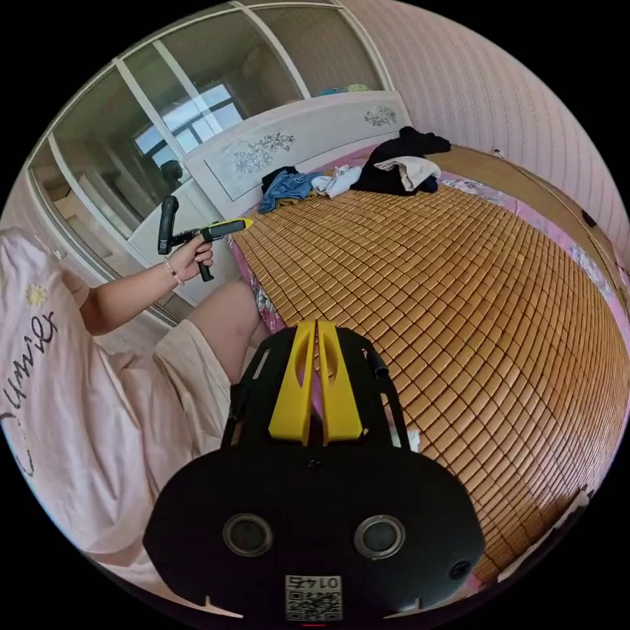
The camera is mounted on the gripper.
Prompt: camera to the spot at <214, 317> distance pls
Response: About 0.396 m.

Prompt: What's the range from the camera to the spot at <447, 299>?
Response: About 0.288 m.

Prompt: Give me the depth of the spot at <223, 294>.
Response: About 0.451 m.

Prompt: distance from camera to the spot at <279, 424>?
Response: About 0.060 m.

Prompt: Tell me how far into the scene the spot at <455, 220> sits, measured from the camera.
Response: About 0.378 m.

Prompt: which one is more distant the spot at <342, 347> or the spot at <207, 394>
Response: The spot at <207, 394>.

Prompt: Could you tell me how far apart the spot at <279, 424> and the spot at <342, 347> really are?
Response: About 0.050 m.

